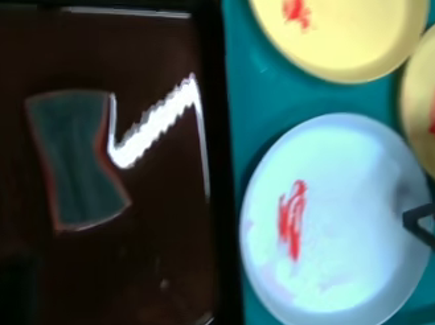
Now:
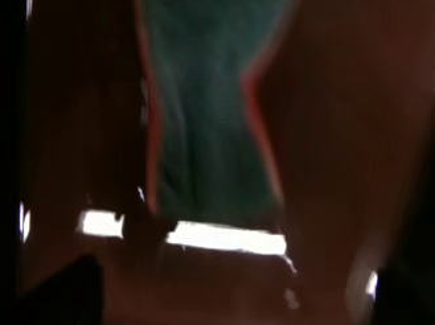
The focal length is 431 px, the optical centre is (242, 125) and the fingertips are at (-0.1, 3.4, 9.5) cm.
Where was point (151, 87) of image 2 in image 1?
[44, 160]
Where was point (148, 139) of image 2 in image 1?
[48, 189]
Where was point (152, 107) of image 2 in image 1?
[47, 171]
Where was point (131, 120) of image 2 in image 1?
[37, 183]
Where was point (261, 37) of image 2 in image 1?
[97, 121]
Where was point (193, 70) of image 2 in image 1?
[65, 141]
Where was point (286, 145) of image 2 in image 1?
[125, 174]
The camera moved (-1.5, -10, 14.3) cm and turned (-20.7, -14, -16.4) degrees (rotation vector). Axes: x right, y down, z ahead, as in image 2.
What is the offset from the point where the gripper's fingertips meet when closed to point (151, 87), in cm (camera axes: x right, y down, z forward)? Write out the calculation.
Same point in image 1: (44, 160)
Lens distortion: small
With the camera's turn undone = (44, 160) rotated by (20.7, 14, 16.4) degrees = (174, -37)
Disparity in y = -37 - 87 = -124 px
Pixels from centre = -37 - 125 = -162 px
Depth = (focal length * move down - pixels from centre * move ahead) / disparity = (431 * (-10) - (-162) * 14.3) / (-124) = (-4310 - (-2316.6)) / (-124) = -1993.4 / (-124) = 16.1 cm
Right of the camera = (x - centre x) * depth / focal length = (151 - 242) * 16.1 / 431 = -3.4 cm
Down from the camera = (y - centre y) * depth / focal length = (87 - 125) * 16.1 / 431 = -1.4 cm
Offset = (right, down, depth) - fingertips = (-3.4, -1.4, 16.1) - (-0.1, 3.4, 9.5) = (-3.3, -4.8, 6.6) cm
Is that point where the fingertips would close? no
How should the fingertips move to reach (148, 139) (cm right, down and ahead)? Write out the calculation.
Same point in image 1: (48, 189)
Lens distortion: small
With the camera's turn undone = (48, 189) rotated by (20.7, 14, 16.4) degrees = (172, -7)
Disparity in y = -7 - 139 = -146 px
Pixels from centre = -7 - 125 = -132 px
Depth = (focal length * move down - pixels from centre * move ahead) / disparity = (431 * (-10) - (-132) * 14.3) / (-146) = (-4310 - (-1887.6)) / (-146) = -2422.4 / (-146) = 16.6 cm
Right of the camera = (x - centre x) * depth / focal length = (148 - 242) * 16.6 / 431 = -3.6 cm
Down from the camera = (y - centre y) * depth / focal length = (139 - 125) * 16.6 / 431 = 0.5 cm
Offset = (right, down, depth) - fingertips = (-3.6, 0.5, 16.6) - (-0.1, 3.4, 9.5) = (-3.5, -2.9, 7.1) cm
Is that point where the fingertips would close? no
